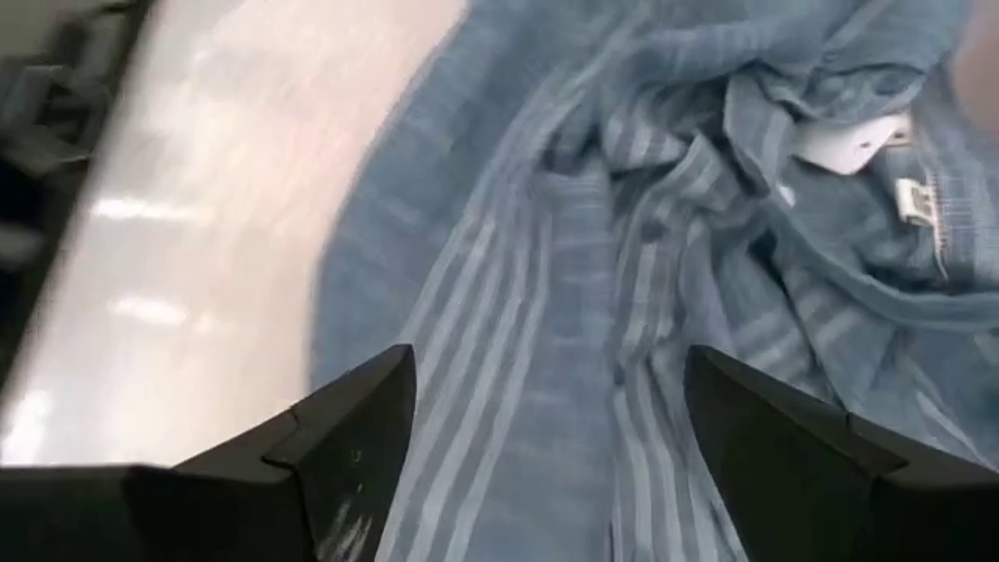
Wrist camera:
### Is the cloth at (590, 225) beyond where the jaws end up after a 9 centimetres advance along their pointing direction?
(1) Yes
(2) No
(1) Yes

### left or right of the gripper, the cloth at (590, 225)?
(1) right
(2) left
(1) right

